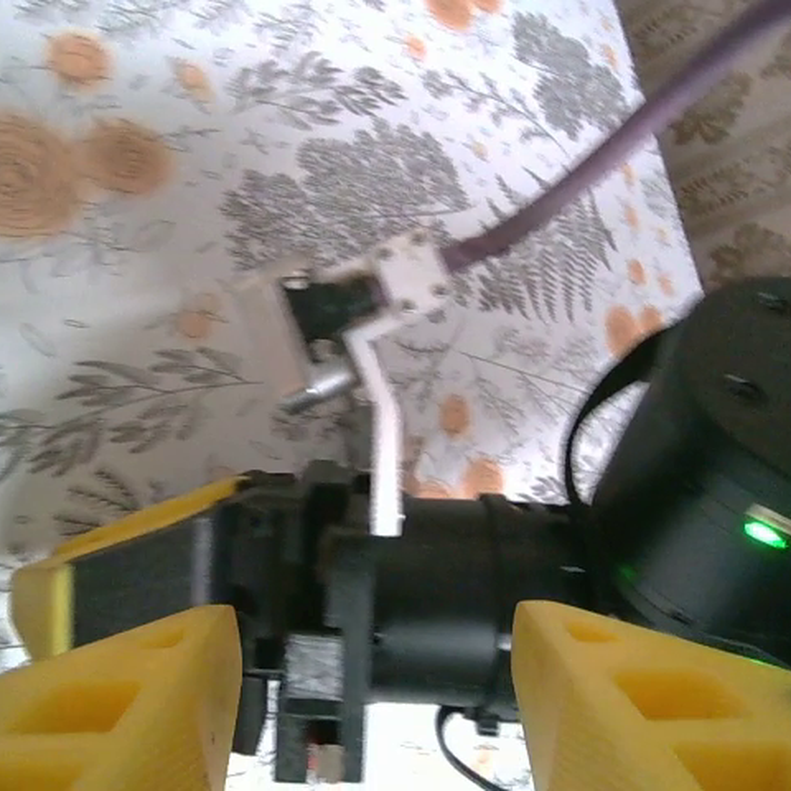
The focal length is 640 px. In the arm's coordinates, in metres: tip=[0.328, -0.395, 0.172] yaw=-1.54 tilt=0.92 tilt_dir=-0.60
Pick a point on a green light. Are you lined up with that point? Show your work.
Green light: at (767, 533)
Spot straight below the gripper: (191, 607)
Error right in the picture ≈ 0.059 m
Error up in the picture ≈ 0.013 m
Picture right, in the arm's axes = (cos(yaw), sin(yaw)) = (cos(-1.54), sin(-1.54)) = (0.031, -1.000)
Picture up, in the arm's axes = (-sin(yaw), cos(yaw)) = (1.000, 0.031)
Move = error right · picture right + error up · picture up = 0.059 · (0.031, -1.000) + 0.013 · (1.000, 0.031) = (0.015, -0.059) m
New position = tip + move = (0.328, -0.395) + (0.015, -0.059) = (0.343, -0.454) m
Distance to move = √(0.015² + (-0.059)²) = 0.061 m
Lined up (within 0.02 m)? 0.061 ≥ 0.02, so no
